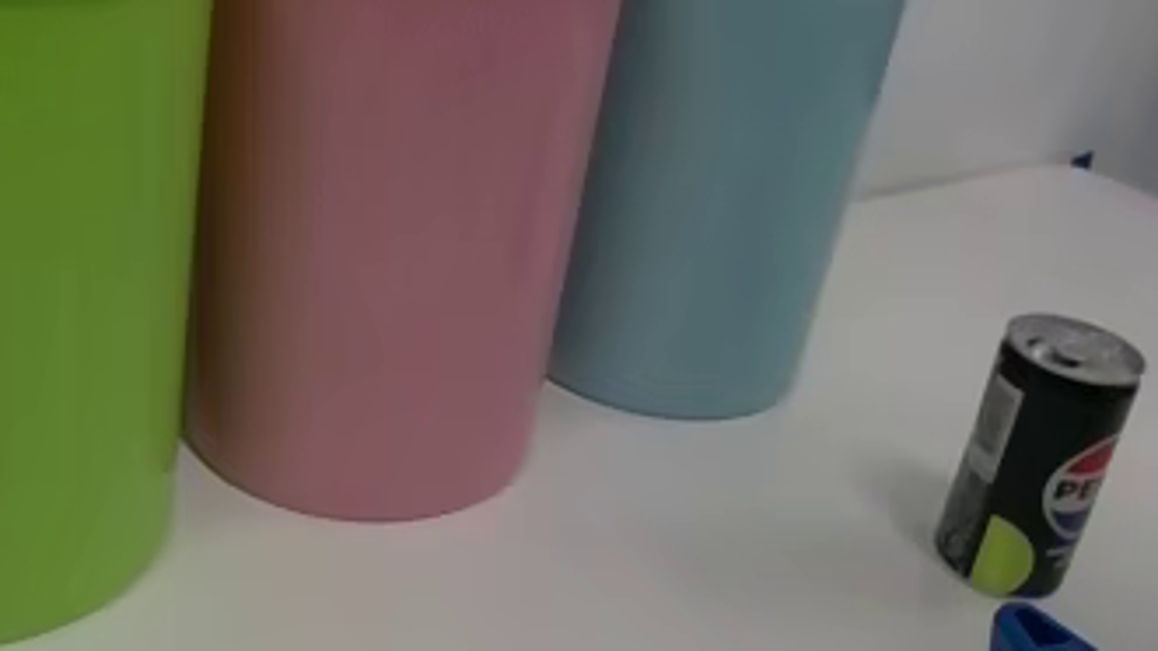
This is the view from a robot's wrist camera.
Prompt: farther from camera: the pink bin at pixel column 393, row 127 or the light blue bin at pixel column 743, row 78?
(A) the pink bin
(B) the light blue bin
Response: B

Prompt: From end to end, how long is the can?
(A) 2.7 in
(B) 7.4 in
(C) 12.3 in
(D) 4.4 in
Response: D

Prompt: Compute the depth of the can in camera coordinates.
(A) 20.0 in
(B) 9.7 in
Response: A

